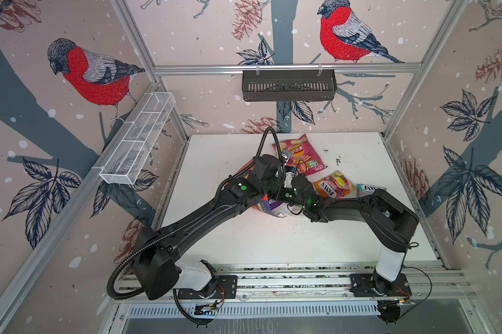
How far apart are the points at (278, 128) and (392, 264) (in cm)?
86.0
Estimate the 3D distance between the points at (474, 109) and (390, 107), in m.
0.455
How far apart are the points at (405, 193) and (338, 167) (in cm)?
32.4
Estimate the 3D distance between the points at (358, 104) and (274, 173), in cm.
77.0
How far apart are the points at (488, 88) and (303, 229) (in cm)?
78.1
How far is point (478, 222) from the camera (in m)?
0.693
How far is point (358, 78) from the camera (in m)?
1.008
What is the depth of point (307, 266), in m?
0.809
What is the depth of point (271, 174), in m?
0.588
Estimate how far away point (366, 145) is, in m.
1.191
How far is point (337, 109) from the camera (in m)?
1.154
